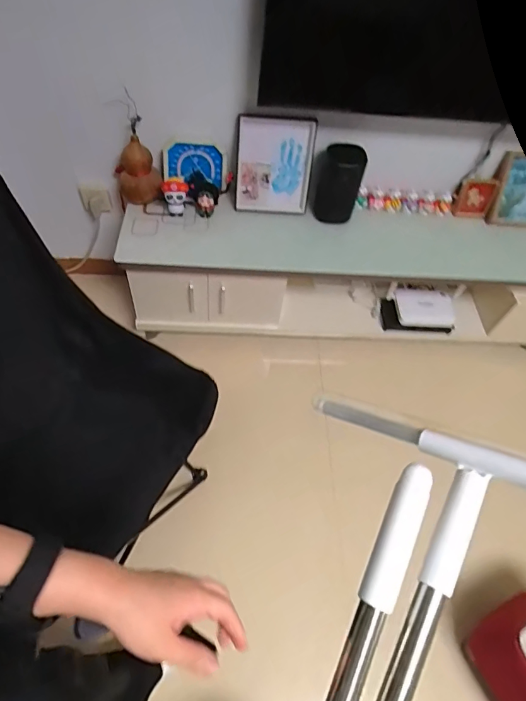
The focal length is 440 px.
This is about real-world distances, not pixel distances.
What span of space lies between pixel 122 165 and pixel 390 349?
3.777 ft

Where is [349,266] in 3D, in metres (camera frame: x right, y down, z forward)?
(0.296, -0.288, 1.491)

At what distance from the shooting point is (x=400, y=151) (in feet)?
4.264

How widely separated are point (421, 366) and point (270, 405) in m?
0.636

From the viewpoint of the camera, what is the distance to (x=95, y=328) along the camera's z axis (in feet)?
3.351

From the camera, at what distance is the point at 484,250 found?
147.2 cm

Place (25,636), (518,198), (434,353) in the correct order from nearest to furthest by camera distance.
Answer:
(25,636), (518,198), (434,353)

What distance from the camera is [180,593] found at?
1.250 feet

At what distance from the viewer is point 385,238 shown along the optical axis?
1442 mm

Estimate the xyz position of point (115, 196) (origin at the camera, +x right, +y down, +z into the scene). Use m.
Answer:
(-0.522, -0.544, 1.512)

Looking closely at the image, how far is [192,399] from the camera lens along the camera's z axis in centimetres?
103.8

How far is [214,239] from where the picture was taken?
1.427m

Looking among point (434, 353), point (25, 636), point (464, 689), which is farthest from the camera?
point (434, 353)

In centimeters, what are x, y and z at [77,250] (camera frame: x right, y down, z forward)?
(-74.2, -40.0, 172.2)

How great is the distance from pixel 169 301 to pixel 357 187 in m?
0.688

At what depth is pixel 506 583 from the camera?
1.262 metres

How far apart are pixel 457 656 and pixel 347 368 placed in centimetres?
92.8

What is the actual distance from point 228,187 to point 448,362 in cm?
107.6

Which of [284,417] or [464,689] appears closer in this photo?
[464,689]

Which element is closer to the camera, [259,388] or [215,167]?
[215,167]

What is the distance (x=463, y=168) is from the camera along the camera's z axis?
1339 mm

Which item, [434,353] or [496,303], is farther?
[434,353]

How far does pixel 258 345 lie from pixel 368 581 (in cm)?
124.7
